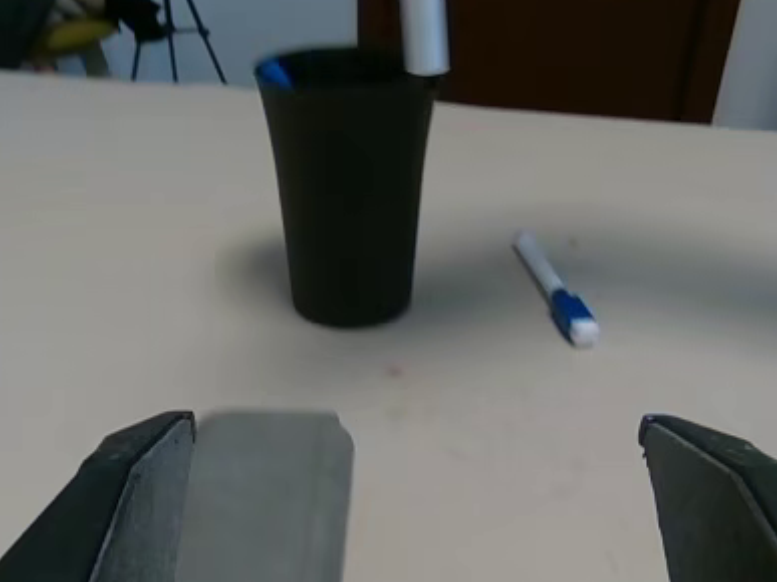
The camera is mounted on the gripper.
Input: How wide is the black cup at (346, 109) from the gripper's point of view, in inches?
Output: About 2.5in
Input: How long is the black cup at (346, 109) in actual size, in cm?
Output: About 12.9cm
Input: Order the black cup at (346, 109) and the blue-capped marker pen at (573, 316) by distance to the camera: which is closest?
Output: The black cup
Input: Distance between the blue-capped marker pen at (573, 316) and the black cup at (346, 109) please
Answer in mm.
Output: About 139mm
